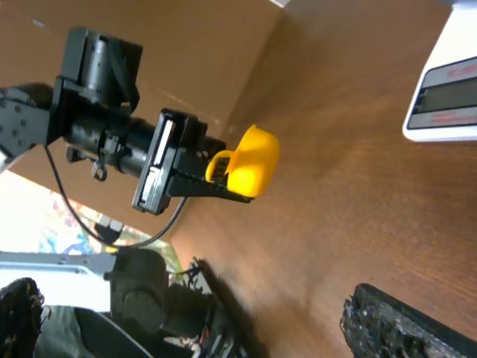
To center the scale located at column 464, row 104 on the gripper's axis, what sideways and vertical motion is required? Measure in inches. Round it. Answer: Right: 8 inches; up: 1 inch
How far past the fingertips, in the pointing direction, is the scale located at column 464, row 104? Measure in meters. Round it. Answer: 0.17 meters
